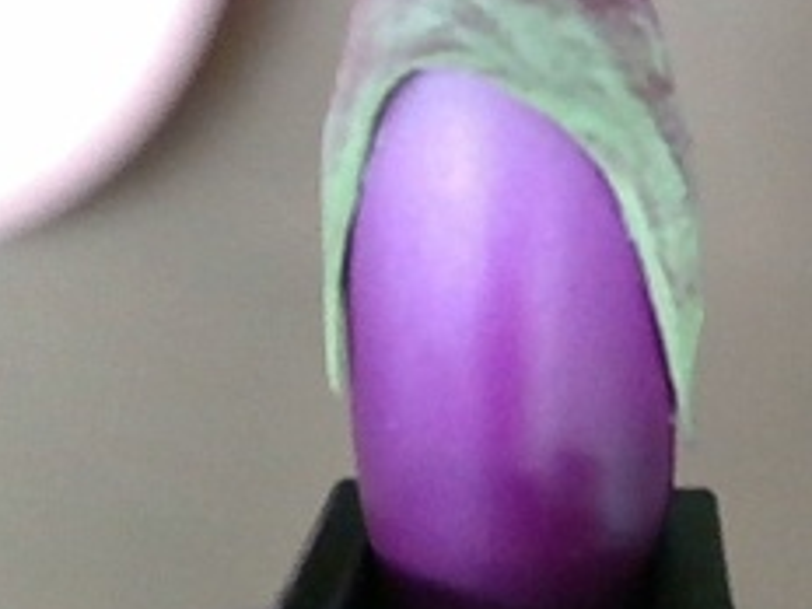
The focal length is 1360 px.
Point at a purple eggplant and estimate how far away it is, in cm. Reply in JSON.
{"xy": [505, 148], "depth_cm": 10.8}
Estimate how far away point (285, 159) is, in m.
0.315
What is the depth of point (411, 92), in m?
0.109
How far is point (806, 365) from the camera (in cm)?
30.5
